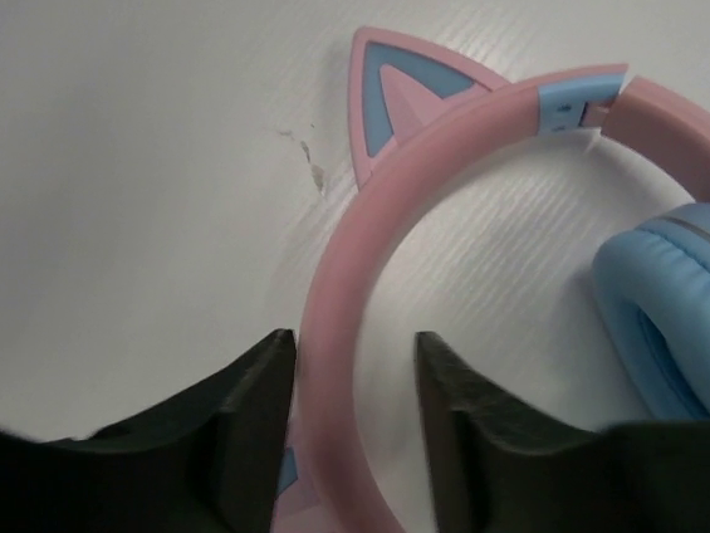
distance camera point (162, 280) 7.0 in
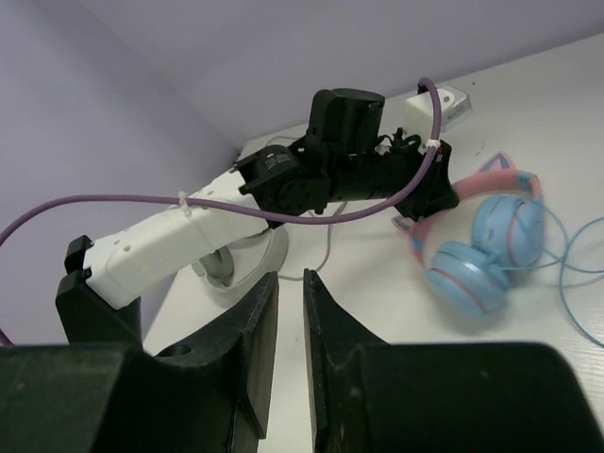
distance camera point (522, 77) 22.0 in
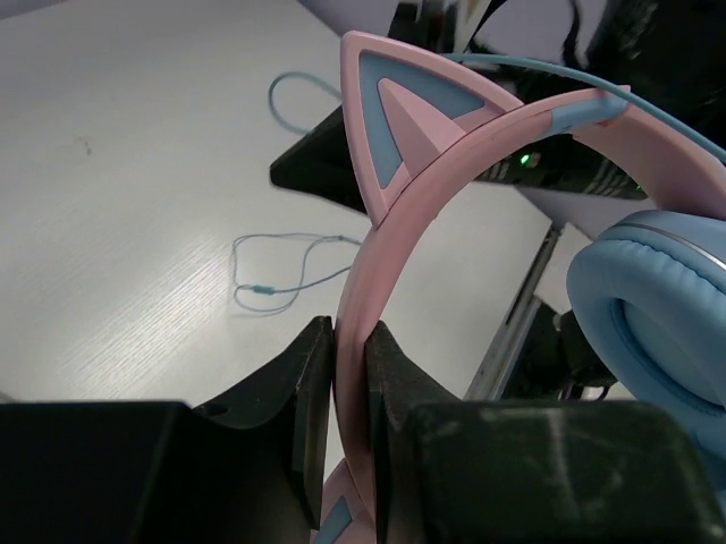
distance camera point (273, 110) 23.9 in
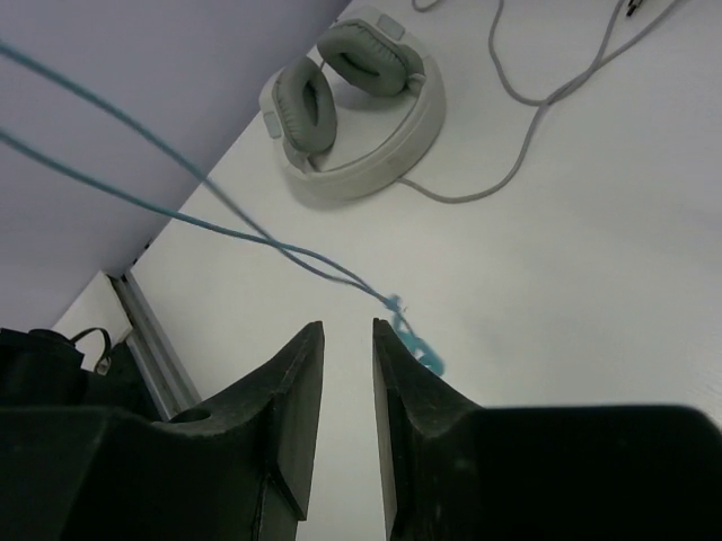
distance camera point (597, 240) 11.8 in
